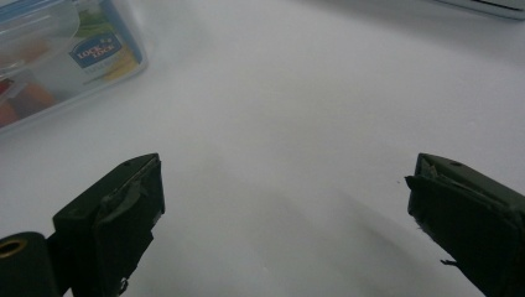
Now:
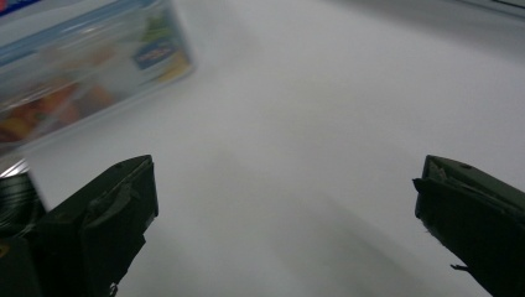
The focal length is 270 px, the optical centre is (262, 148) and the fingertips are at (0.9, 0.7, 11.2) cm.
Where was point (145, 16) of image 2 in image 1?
[78, 10]
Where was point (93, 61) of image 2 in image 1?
[24, 56]
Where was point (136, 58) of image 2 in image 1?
[76, 55]
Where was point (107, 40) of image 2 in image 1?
[34, 34]
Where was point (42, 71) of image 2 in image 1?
out of view
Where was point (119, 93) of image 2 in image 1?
[61, 92]
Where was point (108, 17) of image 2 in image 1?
[32, 10]
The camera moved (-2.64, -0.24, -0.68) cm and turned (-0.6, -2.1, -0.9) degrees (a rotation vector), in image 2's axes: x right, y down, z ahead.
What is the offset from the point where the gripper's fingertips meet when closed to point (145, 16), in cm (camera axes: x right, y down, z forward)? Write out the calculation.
Match in image 1: (78, 10)
Lens distortion: small
With the camera's turn undone = (78, 10) rotated by (0.6, 2.1, 0.9) degrees = (93, 7)
Parallax in x = 93 - 145 = -52 px
Pixels from centre = 93 - 262 = -169 px
Depth = (focal length * move right - pixels from centre * move ahead) / parallax = (270 * (-2.64) - (-169) * (-0.68)) / (-52) = (-712.8 - 114.92) / (-52) = -827.72 / (-52) = 15.9 cm
Right of the camera = (x - centre x) * depth / focal length = (145 - 262) * 15.9 / 270 = -6.9 cm
Down from the camera = (y - centre y) * depth / focal length = (16 - 148) * 15.9 / 270 = -7.8 cm
From the fingertips = (right, down, depth) - fingertips = (-6.9, -7.8, 15.9) - (0.9, 0.7, 11.2) = (-7.8, -8.5, 4.7) cm
Between the fingers? no
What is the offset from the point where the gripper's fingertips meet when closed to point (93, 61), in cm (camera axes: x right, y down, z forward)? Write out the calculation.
Match in image 1: (24, 56)
Lens distortion: small
With the camera's turn undone = (24, 56) rotated by (0.6, 2.1, 0.9) degrees = (42, 52)
Parallax in x = 42 - 93 = -51 px
Pixels from centre = 42 - 262 = -220 px
Depth = (focal length * move right - pixels from centre * move ahead) / parallax = (270 * (-2.64) - (-220) * (-0.68)) / (-51) = (-712.8 - 149.6) / (-51) = -862.4 / (-51) = 16.9 cm
Right of the camera = (x - centre x) * depth / focal length = (93 - 262) * 16.9 / 270 = -10.6 cm
Down from the camera = (y - centre y) * depth / focal length = (61 - 148) * 16.9 / 270 = -5.4 cm
From the fingertips = (right, down, depth) - fingertips = (-10.6, -5.4, 16.9) - (0.9, 0.7, 11.2) = (-11.5, -6.1, 5.7) cm
Between the fingers? no
